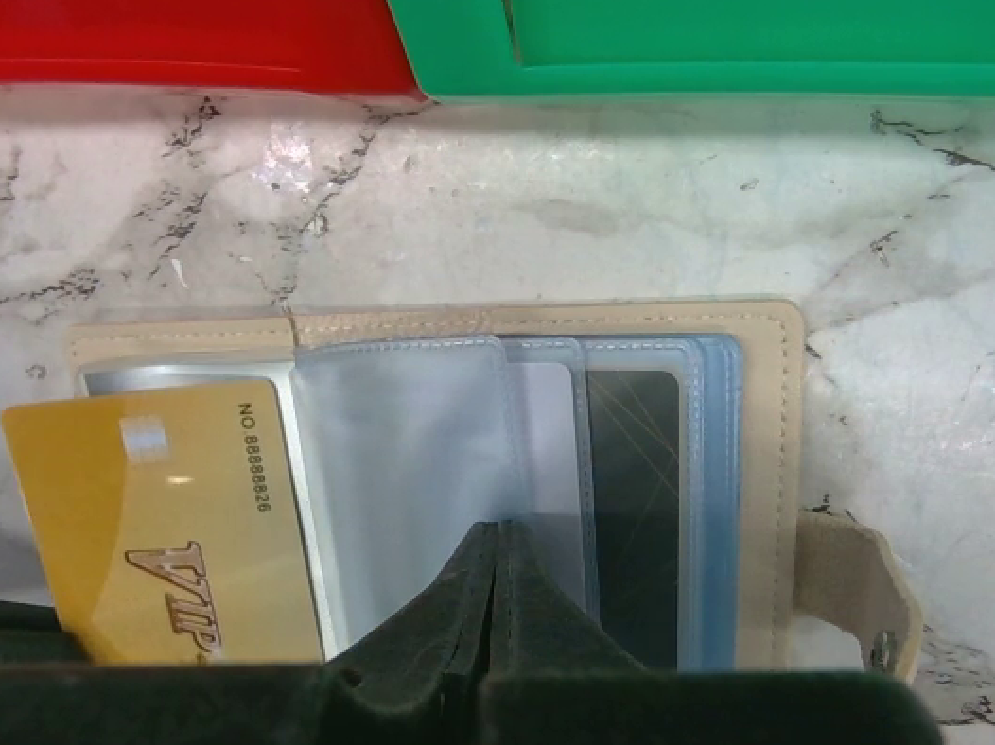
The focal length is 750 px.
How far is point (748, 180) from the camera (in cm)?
13.0
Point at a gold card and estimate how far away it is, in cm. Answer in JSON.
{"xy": [159, 526], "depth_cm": 15.9}
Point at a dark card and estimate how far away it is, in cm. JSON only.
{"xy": [640, 500], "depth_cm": 14.1}
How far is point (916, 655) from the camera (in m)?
0.10
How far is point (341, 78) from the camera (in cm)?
10.7
